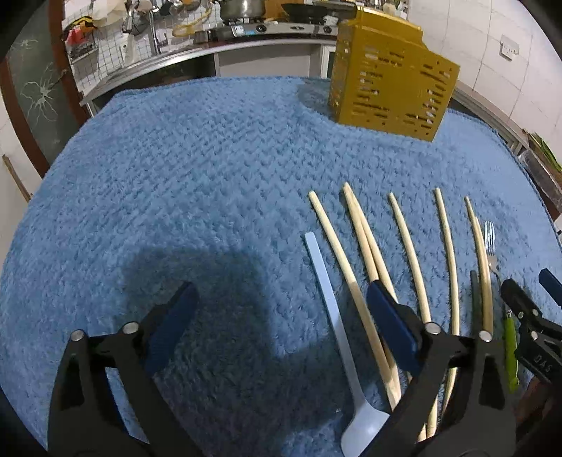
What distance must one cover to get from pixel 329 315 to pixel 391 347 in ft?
0.149

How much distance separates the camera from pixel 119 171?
0.618 ft

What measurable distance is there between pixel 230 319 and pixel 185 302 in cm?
3.5

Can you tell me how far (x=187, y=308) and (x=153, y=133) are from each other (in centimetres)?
24.1

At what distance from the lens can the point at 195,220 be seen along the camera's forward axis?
6.07 inches

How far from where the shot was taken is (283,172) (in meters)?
0.185

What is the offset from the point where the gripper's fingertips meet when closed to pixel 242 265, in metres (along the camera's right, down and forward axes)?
(-0.024, -0.009, 0.005)

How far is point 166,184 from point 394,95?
0.874ft

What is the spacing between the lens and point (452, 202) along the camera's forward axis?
175mm

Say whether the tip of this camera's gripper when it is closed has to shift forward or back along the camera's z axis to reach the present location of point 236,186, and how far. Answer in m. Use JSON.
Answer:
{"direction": "forward", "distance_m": 0.043}

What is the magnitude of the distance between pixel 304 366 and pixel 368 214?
0.392 ft

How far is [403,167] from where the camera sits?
0.199m

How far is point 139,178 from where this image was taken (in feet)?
0.591

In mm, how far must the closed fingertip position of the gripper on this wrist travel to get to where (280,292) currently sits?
7

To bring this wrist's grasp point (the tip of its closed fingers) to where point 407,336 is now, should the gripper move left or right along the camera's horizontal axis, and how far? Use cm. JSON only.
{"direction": "right", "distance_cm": 4.8}

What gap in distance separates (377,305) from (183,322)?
94 millimetres

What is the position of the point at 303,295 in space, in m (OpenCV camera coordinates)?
(0.014, 0.043, 0.125)

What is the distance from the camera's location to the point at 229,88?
31.2 centimetres

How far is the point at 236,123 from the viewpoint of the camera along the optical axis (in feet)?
0.768

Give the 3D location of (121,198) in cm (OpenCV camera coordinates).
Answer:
(-15.3, -2.5, 16.6)

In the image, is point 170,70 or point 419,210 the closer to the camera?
point 419,210

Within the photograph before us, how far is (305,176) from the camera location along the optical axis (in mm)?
183

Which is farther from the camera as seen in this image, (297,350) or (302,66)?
(302,66)

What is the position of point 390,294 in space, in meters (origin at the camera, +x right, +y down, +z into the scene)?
(0.053, 0.034, 0.091)

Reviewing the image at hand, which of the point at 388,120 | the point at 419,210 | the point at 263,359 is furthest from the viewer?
the point at 388,120

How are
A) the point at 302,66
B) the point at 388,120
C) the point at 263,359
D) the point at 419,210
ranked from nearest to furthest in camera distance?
1. the point at 263,359
2. the point at 419,210
3. the point at 388,120
4. the point at 302,66

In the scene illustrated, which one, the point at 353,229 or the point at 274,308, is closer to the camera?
the point at 274,308
